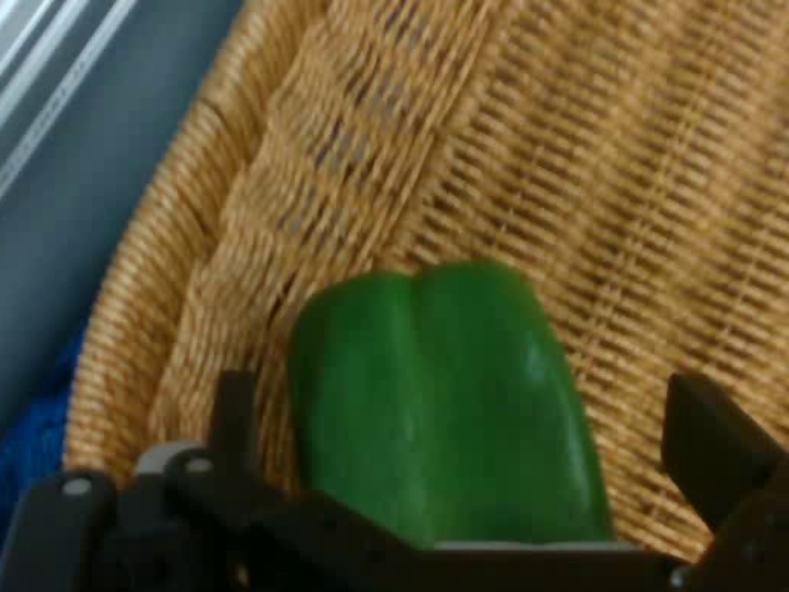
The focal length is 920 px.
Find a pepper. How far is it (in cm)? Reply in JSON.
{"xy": [441, 422], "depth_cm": 19.3}
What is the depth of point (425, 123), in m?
0.266
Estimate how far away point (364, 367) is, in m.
0.199
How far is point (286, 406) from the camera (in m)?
0.240
